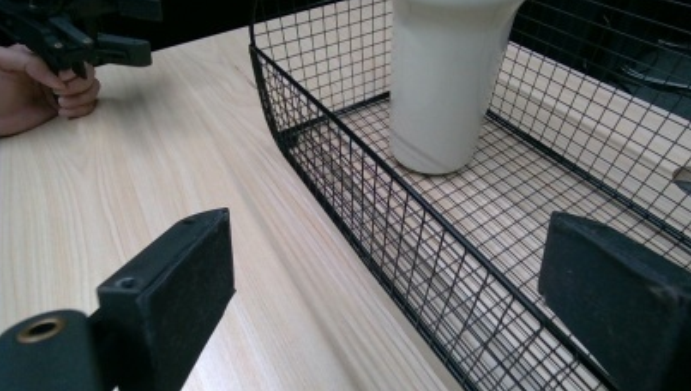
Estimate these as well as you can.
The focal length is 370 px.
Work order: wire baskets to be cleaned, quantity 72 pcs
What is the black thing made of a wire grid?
A wire mesh basket
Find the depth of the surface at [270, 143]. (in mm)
372 millimetres.
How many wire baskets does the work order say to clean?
72 pcs
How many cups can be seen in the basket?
One
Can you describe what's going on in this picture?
A black wire basket sits on a light wood-grain table with an off-white cup standing inside it. Two dark gripper jaws reach in from the bottom of the view, and at the upper left a person's hand is holding a black device.
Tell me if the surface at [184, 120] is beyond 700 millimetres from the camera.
No.
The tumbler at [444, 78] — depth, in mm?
253 millimetres.
